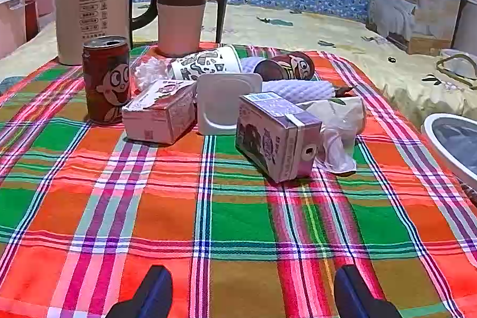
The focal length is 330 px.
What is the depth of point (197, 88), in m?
0.297
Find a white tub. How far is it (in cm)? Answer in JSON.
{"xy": [226, 103], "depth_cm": 31.3}
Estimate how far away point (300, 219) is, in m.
0.238
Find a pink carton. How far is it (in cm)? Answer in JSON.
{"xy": [159, 116], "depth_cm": 27.4}
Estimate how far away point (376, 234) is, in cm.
23.2
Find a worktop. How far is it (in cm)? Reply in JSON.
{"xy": [165, 238], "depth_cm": 20.5}
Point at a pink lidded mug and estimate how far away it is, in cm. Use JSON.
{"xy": [183, 15], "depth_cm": 47.5}
